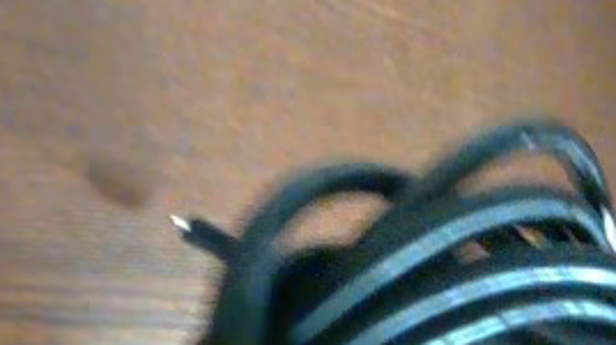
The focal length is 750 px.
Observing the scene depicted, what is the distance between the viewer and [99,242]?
25.8 cm

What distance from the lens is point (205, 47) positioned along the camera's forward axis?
1.000 feet

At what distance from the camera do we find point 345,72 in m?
0.383

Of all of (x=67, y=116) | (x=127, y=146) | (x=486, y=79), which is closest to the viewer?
(x=67, y=116)

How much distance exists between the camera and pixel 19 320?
0.758 ft

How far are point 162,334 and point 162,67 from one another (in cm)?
10.3

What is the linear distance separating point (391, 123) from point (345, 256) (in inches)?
11.93

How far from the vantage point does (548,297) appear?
12.4 cm

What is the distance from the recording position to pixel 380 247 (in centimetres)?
11.5

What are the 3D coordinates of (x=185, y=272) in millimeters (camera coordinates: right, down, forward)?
(-49, 39, 290)

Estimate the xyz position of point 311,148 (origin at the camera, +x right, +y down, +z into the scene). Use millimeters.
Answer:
(0, -11, 358)

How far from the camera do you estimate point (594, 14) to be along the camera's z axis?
0.662 metres

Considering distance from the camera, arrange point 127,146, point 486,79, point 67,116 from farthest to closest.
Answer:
1. point 486,79
2. point 127,146
3. point 67,116

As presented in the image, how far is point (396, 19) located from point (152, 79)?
183 millimetres

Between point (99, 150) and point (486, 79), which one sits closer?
point (99, 150)

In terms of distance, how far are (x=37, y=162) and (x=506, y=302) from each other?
17.0cm

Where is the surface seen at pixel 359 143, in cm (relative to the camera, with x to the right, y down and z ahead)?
(2.4, -1.5, 39.0)

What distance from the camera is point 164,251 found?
28.2 cm

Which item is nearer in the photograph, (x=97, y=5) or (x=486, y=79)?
(x=97, y=5)

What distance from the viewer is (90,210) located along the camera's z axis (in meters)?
0.256

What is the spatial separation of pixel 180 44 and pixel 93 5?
43mm

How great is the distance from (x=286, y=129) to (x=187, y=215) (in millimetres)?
73
